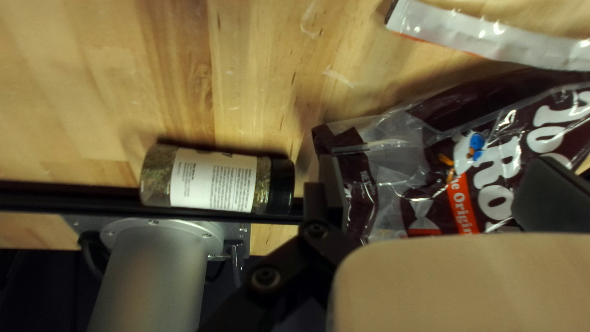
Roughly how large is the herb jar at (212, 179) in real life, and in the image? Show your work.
True span: about 10.7 cm
Edges: (141, 173), (293, 186)
Apparent span = sqrt((293 - 141)^2 + (186 - 173)^2) = 153 px
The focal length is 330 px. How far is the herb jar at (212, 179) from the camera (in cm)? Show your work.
Depth = focal length * true span / apparent span = 330 * 10.7 / 153 = 23.1 cm
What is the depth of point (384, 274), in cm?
7.0
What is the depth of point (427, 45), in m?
0.19
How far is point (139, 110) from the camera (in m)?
0.22
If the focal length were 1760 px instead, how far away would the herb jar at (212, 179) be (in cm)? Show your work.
Depth = focal length * true span / apparent span = 1760 * 10.7 / 153 = 123.1 cm
